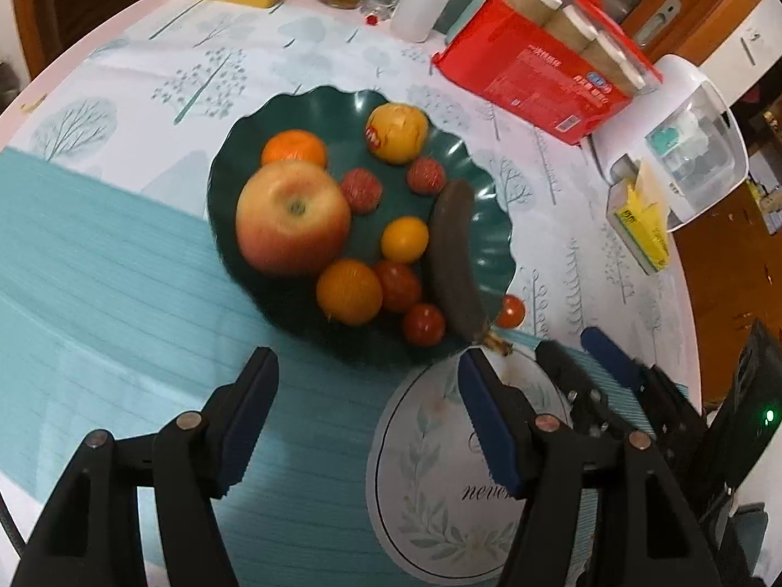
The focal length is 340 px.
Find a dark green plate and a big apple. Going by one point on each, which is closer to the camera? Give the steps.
Dark green plate: at (488, 202), depth ≈ 29.2 cm
Big apple: at (293, 219), depth ≈ 17.5 cm
Comparison: 17.5 < 29.2
Closer to the camera: big apple
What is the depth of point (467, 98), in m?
0.402
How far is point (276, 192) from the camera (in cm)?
17.3
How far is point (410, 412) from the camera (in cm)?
21.2
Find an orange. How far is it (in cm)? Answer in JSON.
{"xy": [295, 149], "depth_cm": 21.7}
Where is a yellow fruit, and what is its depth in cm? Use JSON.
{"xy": [397, 134], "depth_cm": 24.8}
